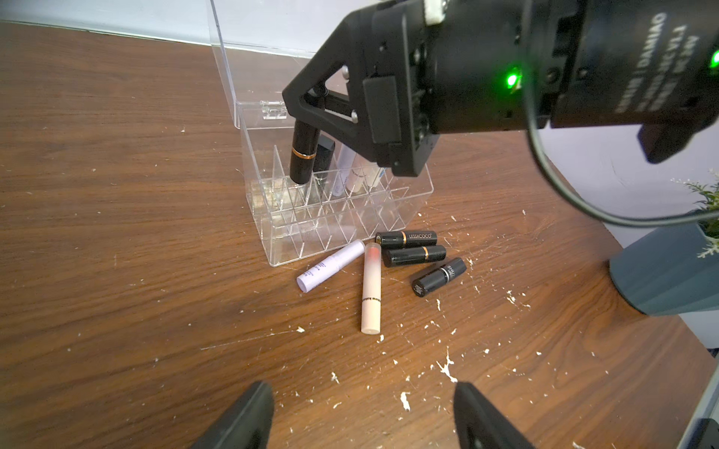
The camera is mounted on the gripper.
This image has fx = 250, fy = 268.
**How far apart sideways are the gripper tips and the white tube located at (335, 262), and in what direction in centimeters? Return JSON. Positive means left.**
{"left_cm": 2.5}

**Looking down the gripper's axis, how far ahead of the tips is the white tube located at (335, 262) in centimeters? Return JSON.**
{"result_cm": 16.2}

